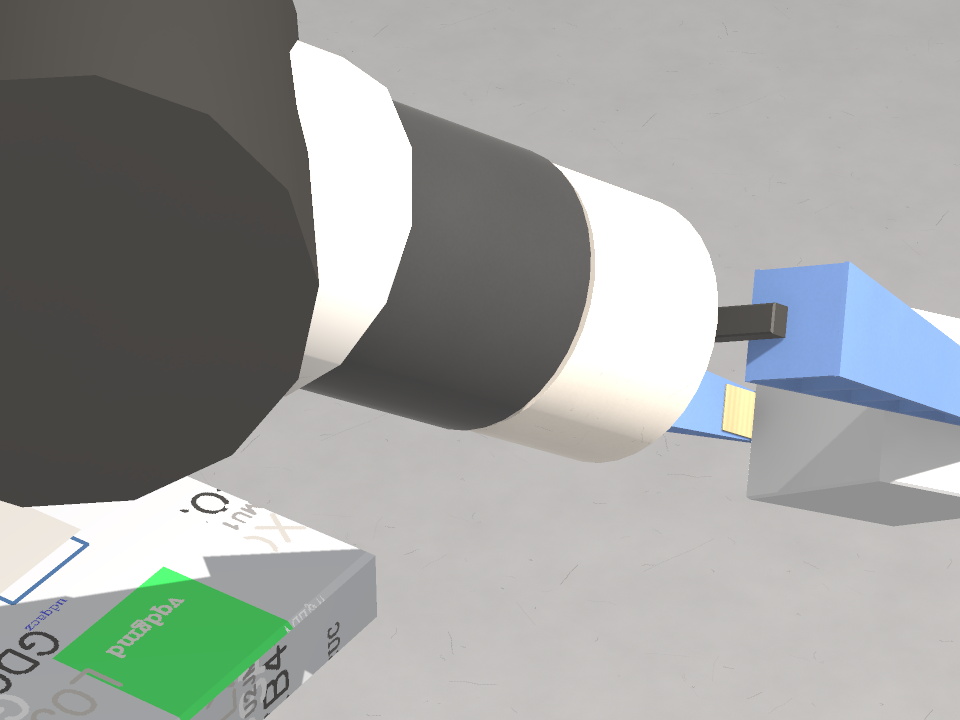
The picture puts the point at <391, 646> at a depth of 2290 mm.
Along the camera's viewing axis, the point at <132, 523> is 1076 mm out.
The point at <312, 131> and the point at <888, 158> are 2085 mm apart.
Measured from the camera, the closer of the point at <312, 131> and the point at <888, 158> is the point at <312, 131>.
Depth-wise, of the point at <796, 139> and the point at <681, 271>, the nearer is the point at <681, 271>.
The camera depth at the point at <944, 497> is 949 mm.
